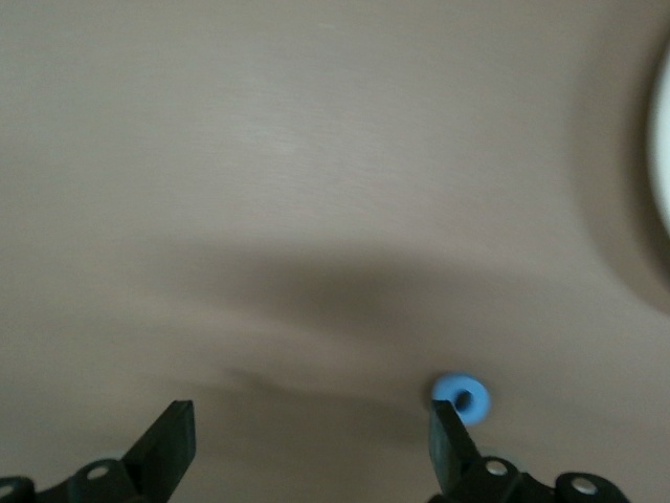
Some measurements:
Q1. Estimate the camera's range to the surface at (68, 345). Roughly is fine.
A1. ~20 cm.

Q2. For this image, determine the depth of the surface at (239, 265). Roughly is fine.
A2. ~20 cm.

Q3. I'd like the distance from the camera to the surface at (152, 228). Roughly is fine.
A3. ~20 cm.

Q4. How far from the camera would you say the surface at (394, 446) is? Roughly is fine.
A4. ~21 cm.

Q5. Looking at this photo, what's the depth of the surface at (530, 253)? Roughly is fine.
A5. ~20 cm.

